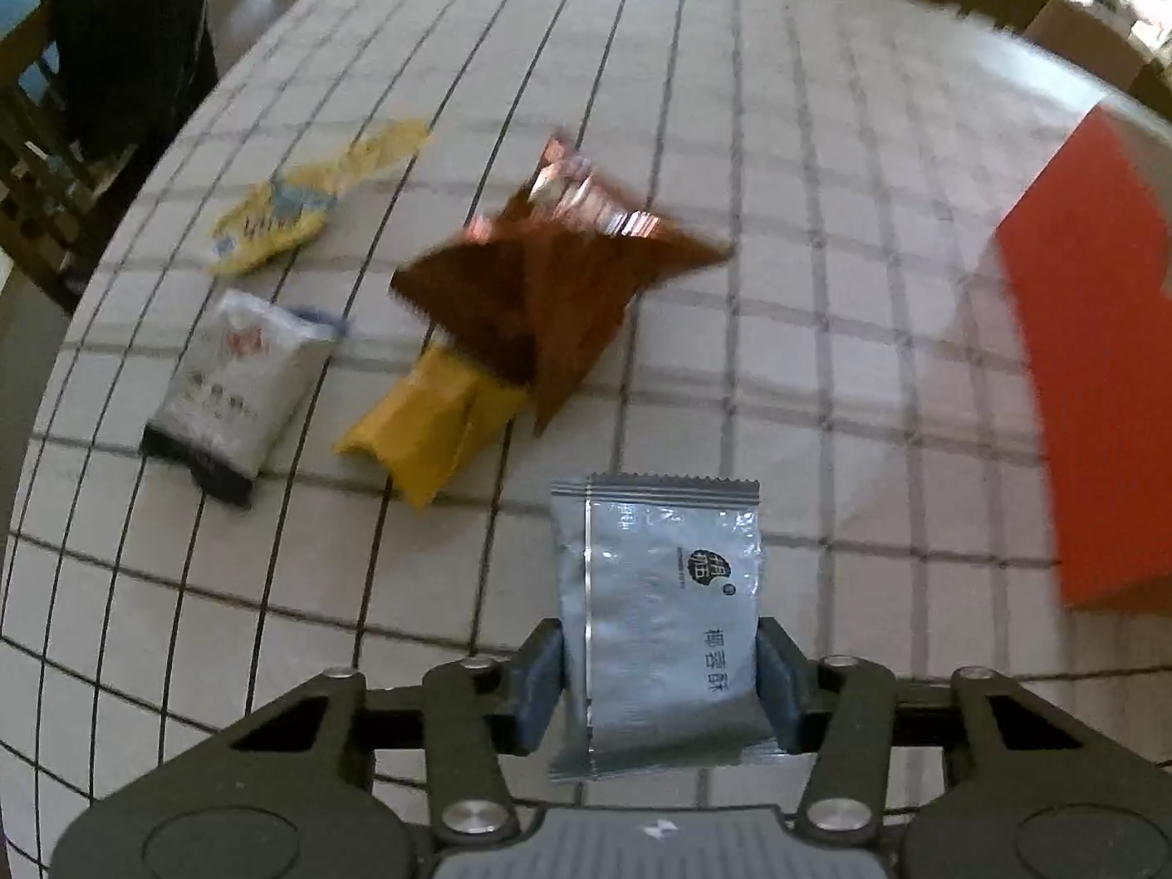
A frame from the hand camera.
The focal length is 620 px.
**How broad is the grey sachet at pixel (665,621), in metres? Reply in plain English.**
The physical width of the grey sachet at pixel (665,621) comes out to 0.042 m.

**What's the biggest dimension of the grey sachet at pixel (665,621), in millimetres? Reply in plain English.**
The physical length of the grey sachet at pixel (665,621) comes to roughly 65 mm.

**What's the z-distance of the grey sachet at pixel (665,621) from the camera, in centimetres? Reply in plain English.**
The grey sachet at pixel (665,621) is at a depth of 12.9 cm.

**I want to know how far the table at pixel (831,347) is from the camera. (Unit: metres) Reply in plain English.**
Seen from the camera, the table at pixel (831,347) lies at a depth of 0.240 m.

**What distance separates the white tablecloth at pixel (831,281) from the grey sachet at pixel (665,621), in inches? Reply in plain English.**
The direct distance between the white tablecloth at pixel (831,281) and the grey sachet at pixel (665,621) works out to 7.3 in.

